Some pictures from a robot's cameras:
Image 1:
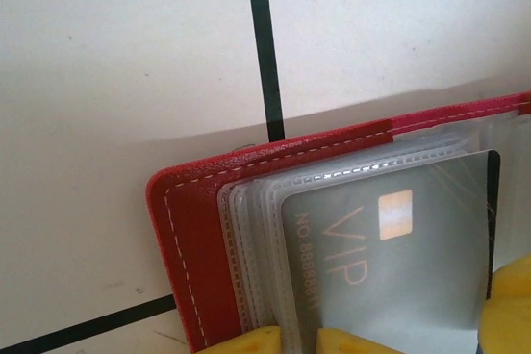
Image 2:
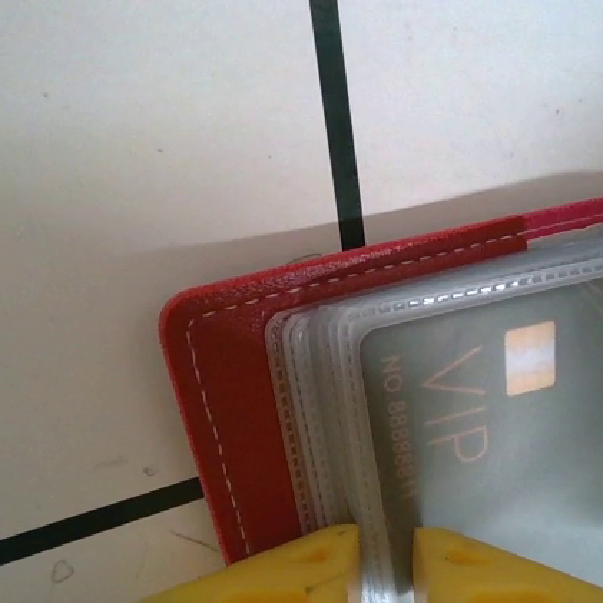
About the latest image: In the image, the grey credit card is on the right.
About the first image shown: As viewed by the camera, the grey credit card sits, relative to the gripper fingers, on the right.
